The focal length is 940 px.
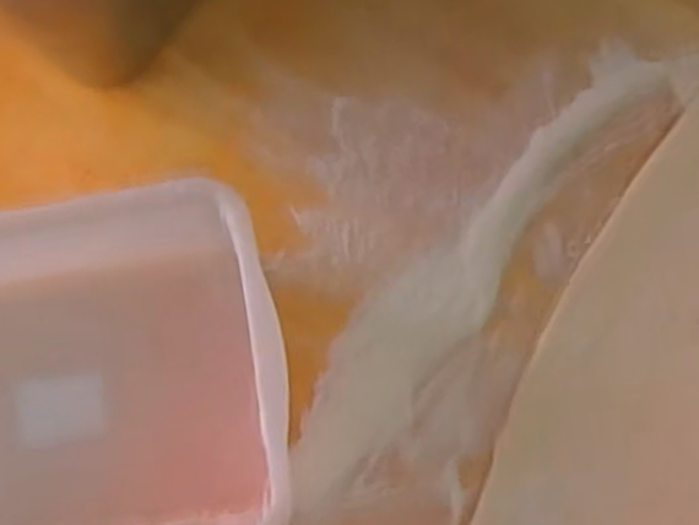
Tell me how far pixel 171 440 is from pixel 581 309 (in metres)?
0.211

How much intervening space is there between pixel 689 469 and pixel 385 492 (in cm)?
13.8

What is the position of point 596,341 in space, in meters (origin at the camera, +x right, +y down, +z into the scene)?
(0.115, 0.038, 0.448)

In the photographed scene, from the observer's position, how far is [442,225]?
466 millimetres

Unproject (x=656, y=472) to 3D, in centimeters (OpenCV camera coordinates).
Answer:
(13.9, 9.6, 43.2)

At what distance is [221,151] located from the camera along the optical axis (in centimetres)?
48.2

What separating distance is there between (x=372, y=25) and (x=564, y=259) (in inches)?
5.98

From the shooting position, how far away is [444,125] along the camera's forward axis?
18.85 inches

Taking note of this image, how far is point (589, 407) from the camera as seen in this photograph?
0.441 meters

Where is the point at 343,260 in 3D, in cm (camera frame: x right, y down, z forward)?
(-0.3, 0.0, 46.5)

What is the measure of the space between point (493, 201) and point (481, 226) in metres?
0.014

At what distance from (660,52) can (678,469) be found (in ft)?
0.654

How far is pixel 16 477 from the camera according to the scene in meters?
0.452

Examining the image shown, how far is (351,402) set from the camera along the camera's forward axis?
1.472 ft

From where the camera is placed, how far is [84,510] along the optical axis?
0.452 metres

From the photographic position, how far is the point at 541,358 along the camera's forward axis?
0.450 m

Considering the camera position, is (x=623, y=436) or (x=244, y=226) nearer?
(x=244, y=226)

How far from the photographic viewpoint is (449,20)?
0.491 meters

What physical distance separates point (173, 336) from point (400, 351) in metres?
0.117
